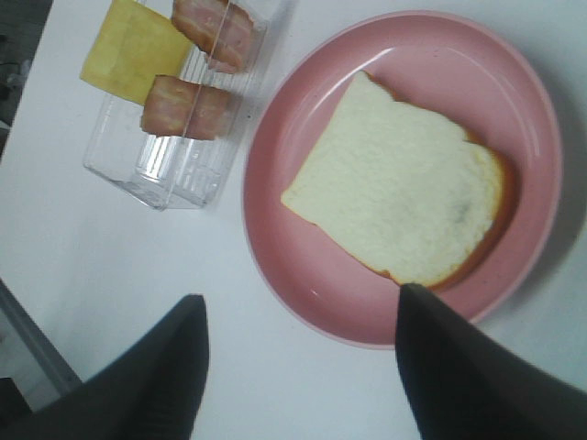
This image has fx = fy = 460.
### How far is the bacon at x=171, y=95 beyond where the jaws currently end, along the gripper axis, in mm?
244 mm

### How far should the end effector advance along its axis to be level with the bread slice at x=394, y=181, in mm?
160 mm

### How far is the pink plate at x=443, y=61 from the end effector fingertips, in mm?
223 mm

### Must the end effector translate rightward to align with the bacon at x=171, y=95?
No

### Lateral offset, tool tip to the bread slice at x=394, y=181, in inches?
2.5 in right

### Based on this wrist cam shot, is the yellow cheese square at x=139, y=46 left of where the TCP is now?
Yes

